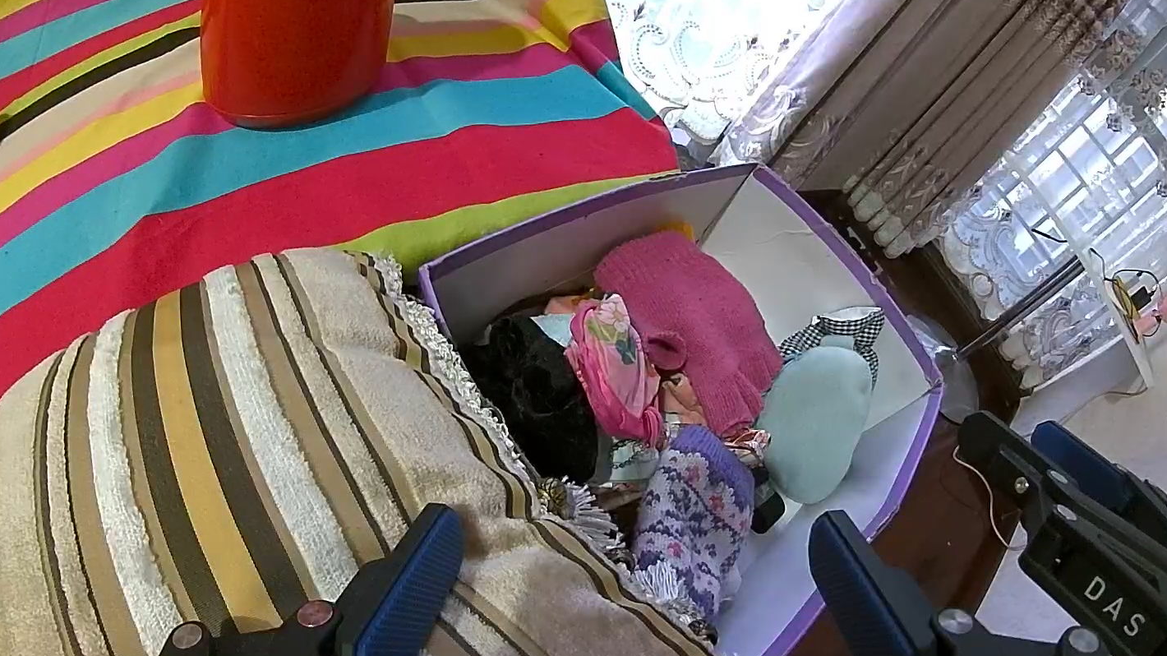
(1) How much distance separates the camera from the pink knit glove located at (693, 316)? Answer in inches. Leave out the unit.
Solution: 12.3
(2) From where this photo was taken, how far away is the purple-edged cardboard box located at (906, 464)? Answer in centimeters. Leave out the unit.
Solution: 29.8
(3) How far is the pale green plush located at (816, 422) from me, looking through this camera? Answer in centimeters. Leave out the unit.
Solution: 33.8
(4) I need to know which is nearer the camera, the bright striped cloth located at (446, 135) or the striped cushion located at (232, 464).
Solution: striped cushion
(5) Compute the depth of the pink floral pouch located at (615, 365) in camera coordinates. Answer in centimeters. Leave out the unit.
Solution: 22.5
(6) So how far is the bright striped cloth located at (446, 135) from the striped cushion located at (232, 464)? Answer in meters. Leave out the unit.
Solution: 0.250
